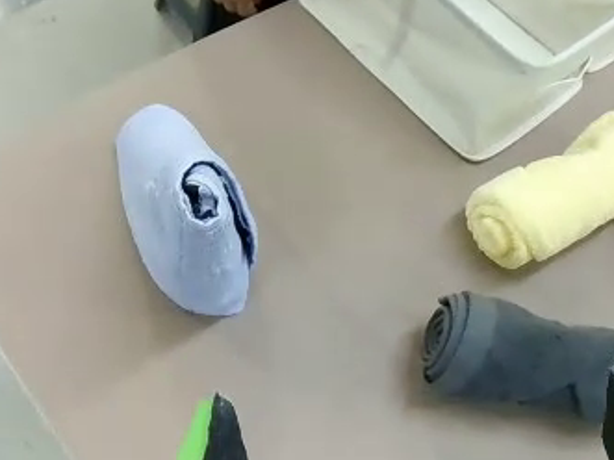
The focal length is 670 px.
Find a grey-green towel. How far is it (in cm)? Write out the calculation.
Pixel: (492, 349)
Edge pixels: (536, 406), (555, 321)
Apparent size = sqrt((555 - 536)**2 + (406 - 321)**2) = 87 px
Actual size ~ 6.6 cm
Depth = focal length * actual size / apparent size = 670 * 6.6 / 87 = 50.8 cm
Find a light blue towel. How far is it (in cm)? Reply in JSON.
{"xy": [188, 210], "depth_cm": 34.1}
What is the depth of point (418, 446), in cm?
49.3
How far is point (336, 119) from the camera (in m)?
0.631
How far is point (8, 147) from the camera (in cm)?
53.6
